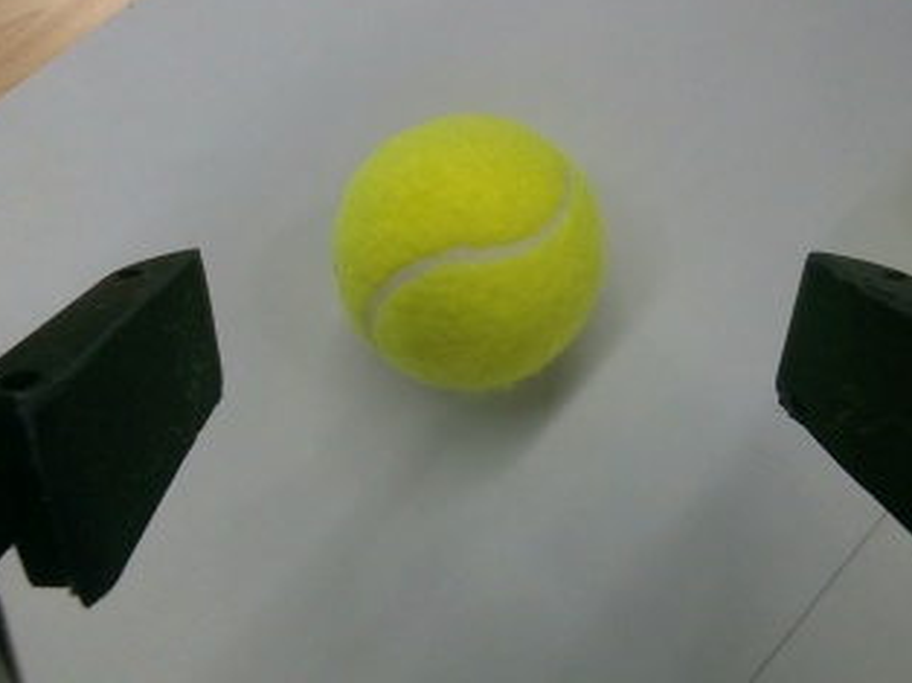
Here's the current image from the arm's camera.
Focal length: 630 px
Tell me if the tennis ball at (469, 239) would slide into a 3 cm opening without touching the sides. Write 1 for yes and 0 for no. 0
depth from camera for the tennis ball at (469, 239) 12.7 cm
